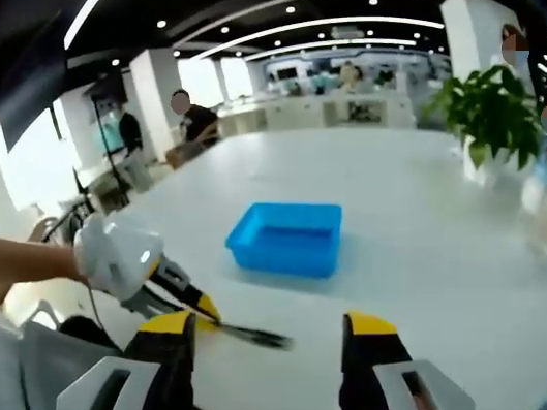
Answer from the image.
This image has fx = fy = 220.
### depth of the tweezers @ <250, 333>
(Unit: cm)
25.1 cm

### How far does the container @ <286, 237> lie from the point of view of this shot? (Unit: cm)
40.2 cm

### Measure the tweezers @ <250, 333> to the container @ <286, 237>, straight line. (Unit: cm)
19.3 cm

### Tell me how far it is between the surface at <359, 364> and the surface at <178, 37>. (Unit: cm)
425.9 cm

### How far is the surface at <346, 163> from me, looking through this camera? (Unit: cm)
64.5 cm

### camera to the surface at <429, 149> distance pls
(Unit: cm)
65.1 cm

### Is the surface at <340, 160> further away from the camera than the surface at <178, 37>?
no

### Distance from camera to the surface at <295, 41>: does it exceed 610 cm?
no

